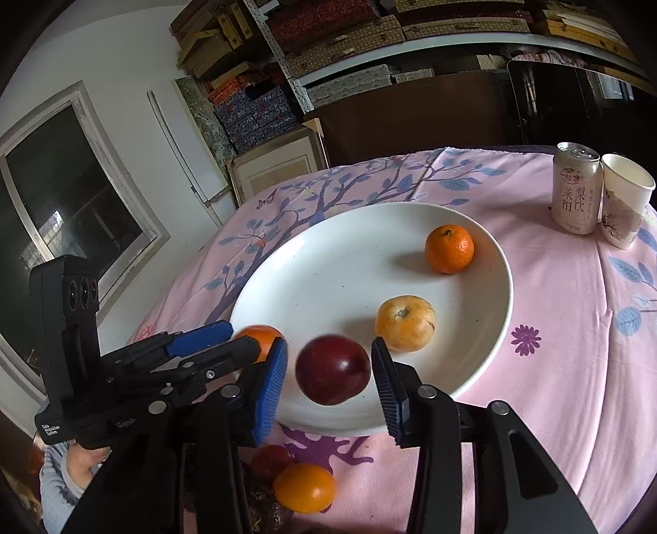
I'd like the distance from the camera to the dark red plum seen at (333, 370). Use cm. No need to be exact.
Roughly 11 cm
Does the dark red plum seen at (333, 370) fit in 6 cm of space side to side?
Yep
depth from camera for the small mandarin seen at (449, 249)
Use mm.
Roughly 193 mm
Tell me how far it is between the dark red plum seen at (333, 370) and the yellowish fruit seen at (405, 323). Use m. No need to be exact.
Roughly 0.07 m
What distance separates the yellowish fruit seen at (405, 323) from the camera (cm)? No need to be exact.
Roughly 16 cm
